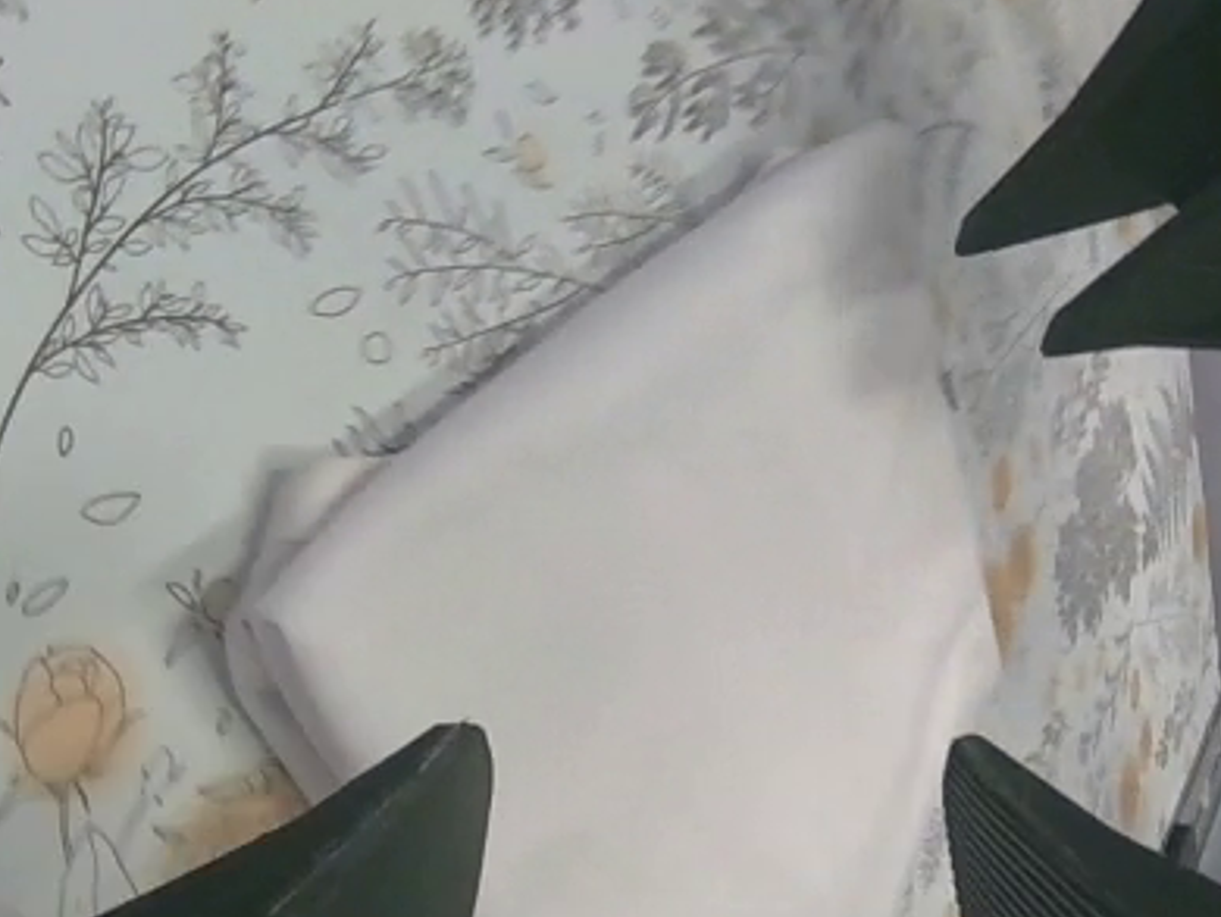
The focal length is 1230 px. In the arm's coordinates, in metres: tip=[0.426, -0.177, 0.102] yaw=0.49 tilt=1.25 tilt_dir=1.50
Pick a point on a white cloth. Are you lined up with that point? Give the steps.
White cloth: at (674, 561)
Where the gripper would land, going straight down: (290, 734)
Gap right in the image ≈ 0.092 m
Gap up in the image ≈ 0.034 m
Image right, in the arm's axes = (cos(yaw), sin(yaw)) = (cos(0.49), sin(0.49)) = (0.882, 0.471)
Image up, in the arm's axes = (-sin(yaw), cos(yaw)) = (-0.471, 0.882)
Move = gap right × image right + gap up × image up = 0.092 × (0.882, 0.471) + 0.034 × (-0.471, 0.882) = (0.065, 0.073) m
Target = tip + move = (0.426, -0.177) + (0.065, 0.073) = (0.491, -0.104) m
Distance to move = √(0.065² + 0.073²) = 0.098 m
Lined up (within 0.02 m)? 0.098 ≥ 0.02, so no
